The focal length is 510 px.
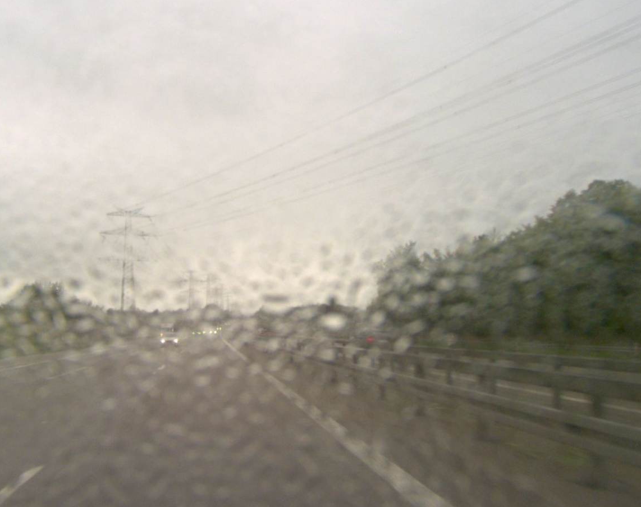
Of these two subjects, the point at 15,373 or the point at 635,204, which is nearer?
the point at 15,373

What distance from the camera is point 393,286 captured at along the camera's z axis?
79.7 metres

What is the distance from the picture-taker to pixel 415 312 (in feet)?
251

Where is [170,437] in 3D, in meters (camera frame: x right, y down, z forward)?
(-2.36, 2.86, 7.43)

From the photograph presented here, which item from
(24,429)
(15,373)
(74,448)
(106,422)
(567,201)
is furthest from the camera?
(567,201)

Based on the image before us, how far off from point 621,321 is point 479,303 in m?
16.7

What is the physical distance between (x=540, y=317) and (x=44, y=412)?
49.6 m

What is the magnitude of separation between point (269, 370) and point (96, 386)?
704 centimetres

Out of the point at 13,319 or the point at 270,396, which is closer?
the point at 270,396

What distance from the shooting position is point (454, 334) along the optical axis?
5699cm

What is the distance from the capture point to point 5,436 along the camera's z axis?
283 inches

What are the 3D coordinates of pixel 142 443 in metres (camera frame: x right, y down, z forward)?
(-2.68, 2.81, 6.97)

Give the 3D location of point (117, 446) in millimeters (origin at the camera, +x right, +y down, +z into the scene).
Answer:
(-2986, 2791, 6744)

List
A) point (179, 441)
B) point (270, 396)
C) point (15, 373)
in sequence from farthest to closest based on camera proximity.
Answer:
1. point (15, 373)
2. point (270, 396)
3. point (179, 441)

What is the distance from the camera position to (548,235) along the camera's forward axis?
55.8 meters

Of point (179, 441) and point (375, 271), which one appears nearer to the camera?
point (179, 441)

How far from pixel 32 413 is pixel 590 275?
46.1m

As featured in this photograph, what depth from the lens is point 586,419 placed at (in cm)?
1003

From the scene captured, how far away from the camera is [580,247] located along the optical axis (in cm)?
4889

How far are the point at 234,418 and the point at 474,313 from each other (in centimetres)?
5484

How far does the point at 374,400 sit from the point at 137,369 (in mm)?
12840

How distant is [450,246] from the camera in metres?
72.1

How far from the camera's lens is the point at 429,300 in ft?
229
